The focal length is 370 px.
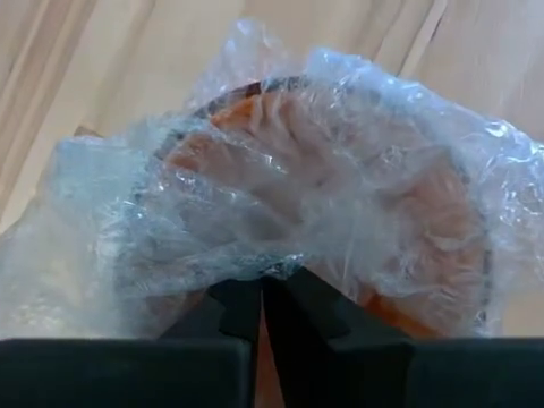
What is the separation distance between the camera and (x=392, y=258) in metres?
0.10

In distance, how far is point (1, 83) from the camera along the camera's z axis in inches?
5.27

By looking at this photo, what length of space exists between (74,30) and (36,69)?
0.02m

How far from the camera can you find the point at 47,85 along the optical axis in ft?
0.45

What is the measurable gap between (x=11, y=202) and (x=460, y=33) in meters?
0.20

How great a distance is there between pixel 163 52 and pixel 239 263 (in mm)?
98

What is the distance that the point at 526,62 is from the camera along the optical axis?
170 mm

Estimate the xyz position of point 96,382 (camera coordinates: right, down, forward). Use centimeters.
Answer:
(-1.7, 1.8, 3.4)

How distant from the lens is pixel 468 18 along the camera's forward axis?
0.16m

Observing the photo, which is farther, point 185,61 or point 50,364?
point 185,61

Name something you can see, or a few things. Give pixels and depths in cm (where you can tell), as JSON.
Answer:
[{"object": "orange mug", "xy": [372, 215]}, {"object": "bubble wrap", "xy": [254, 263], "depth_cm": 9.1}]

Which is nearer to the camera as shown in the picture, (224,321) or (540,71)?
(224,321)

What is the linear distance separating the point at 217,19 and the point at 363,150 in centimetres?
8.6

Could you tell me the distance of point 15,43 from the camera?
13.3 centimetres

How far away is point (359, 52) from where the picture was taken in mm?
157

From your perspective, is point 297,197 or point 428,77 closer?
point 297,197

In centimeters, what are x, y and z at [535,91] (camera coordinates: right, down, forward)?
(11.5, -4.9, 17.2)

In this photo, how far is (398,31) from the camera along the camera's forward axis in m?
0.16
